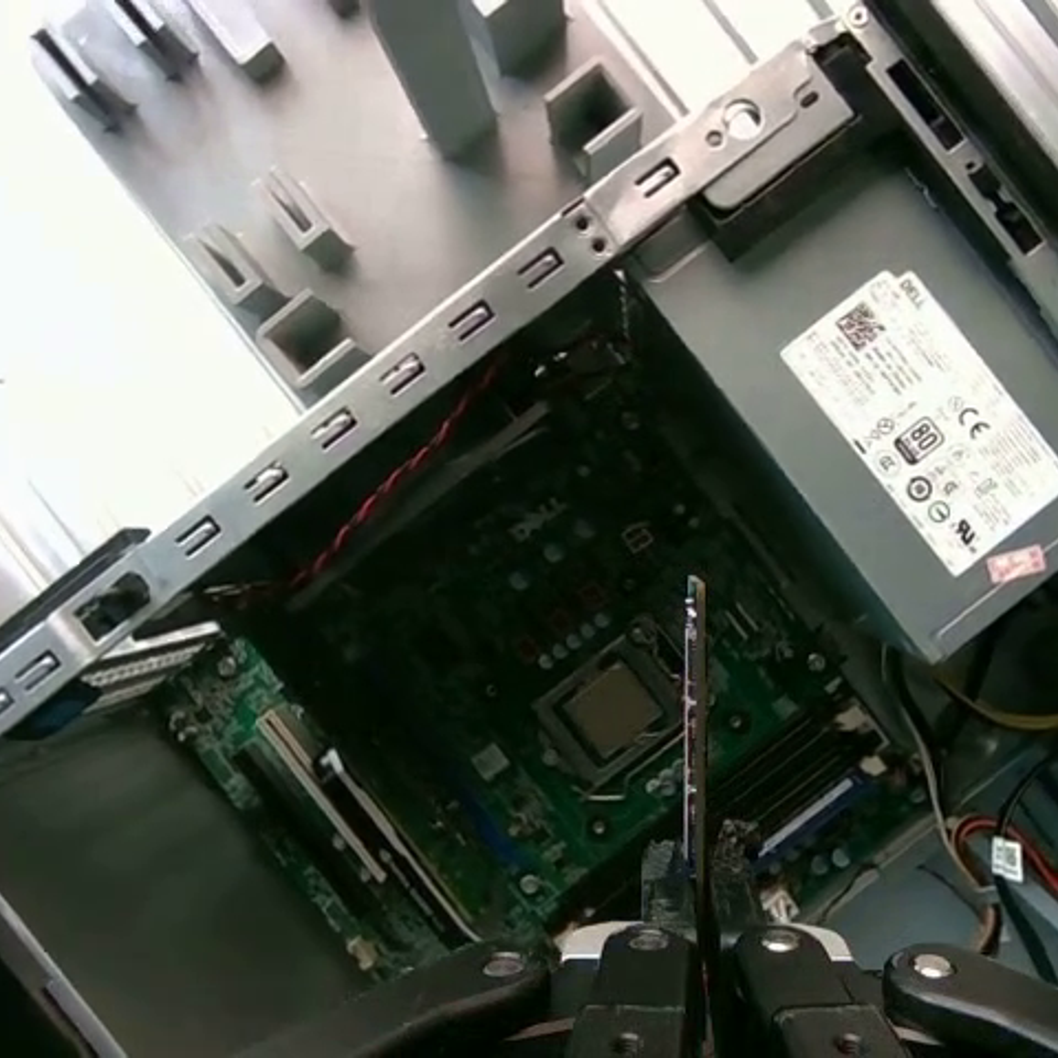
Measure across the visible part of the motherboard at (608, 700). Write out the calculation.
Real size ≈ 24.6 cm
Opposite edges: (332, 922), (776, 566)
Size in pixels = √((776 - 332)² + (922 - 566)²) = 569 px
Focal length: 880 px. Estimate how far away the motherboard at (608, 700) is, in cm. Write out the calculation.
Distance = focal length × real size / size in pixels = 880 × 24.6 / 569 = 38.0 cm
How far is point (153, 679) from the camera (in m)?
0.35
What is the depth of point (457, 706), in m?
0.38
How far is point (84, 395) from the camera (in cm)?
39.0
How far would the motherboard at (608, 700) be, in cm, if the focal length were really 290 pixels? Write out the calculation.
Distance = focal length × real size / size in pixels = 290 × 24.6 / 569 = 12.5 cm
